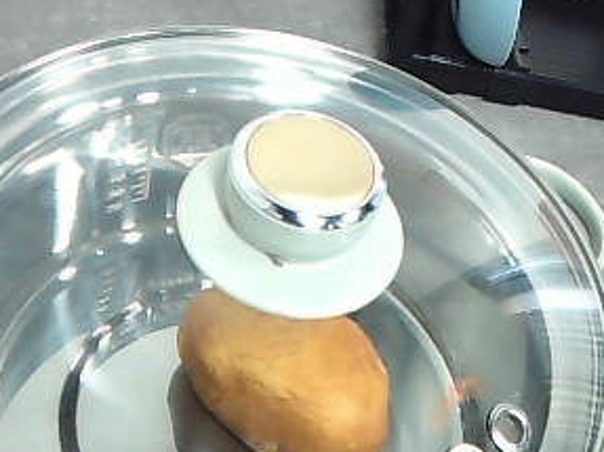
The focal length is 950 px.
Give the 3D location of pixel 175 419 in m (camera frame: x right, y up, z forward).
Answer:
(-0.052, -0.080, 0.397)

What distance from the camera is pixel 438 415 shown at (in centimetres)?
41.1

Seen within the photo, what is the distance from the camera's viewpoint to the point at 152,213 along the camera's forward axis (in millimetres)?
408

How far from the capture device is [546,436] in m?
0.324

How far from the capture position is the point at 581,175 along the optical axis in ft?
1.990

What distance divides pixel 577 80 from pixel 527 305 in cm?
30.4

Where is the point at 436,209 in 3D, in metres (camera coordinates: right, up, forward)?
(0.057, 0.007, 0.404)

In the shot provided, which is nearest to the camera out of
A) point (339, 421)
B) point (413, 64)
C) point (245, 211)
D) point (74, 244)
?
point (245, 211)

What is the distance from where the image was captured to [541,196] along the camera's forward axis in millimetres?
381

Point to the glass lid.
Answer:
[110, 272]

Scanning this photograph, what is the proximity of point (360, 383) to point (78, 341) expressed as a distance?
12.3cm

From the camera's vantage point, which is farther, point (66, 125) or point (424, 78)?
point (424, 78)

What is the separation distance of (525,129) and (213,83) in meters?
0.295

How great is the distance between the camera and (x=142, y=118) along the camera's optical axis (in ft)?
1.264

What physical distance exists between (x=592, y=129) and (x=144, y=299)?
358 millimetres

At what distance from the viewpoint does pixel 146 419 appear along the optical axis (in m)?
0.394

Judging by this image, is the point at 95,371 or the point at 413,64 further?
the point at 413,64

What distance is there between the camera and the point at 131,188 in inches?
15.58
